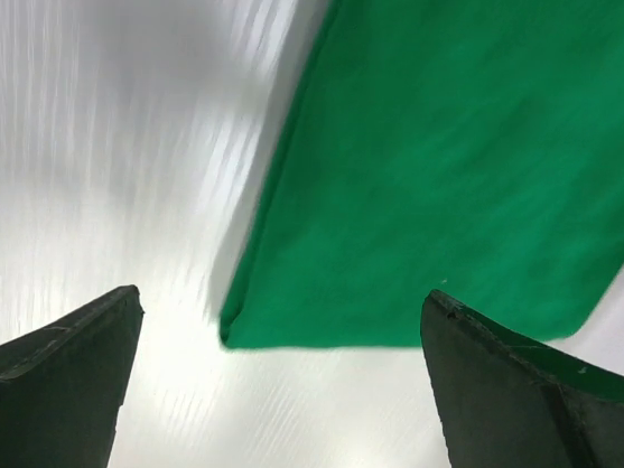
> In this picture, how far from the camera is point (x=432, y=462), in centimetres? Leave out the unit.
43.4
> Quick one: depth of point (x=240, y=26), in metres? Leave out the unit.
0.148
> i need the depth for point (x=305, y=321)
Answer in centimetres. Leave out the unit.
23.6
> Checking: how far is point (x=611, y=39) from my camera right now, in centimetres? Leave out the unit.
20.6
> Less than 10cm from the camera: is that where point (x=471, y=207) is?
Nope.
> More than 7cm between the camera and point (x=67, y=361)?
Yep.
